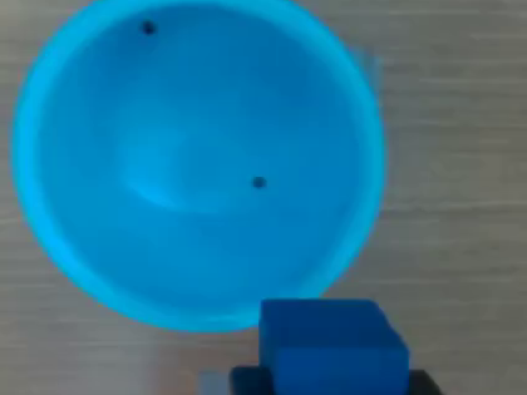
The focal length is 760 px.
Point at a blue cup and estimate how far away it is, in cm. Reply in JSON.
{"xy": [198, 146], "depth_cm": 27.3}
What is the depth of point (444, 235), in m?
0.28
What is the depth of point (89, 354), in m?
0.31
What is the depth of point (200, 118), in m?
0.27
